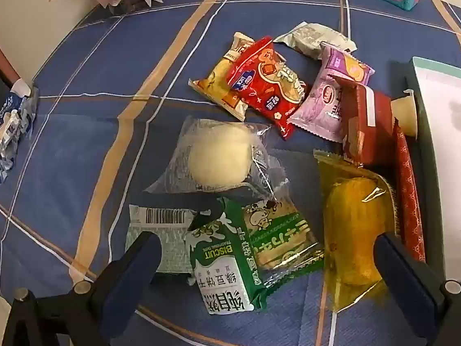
Point to any snacks.
267,94
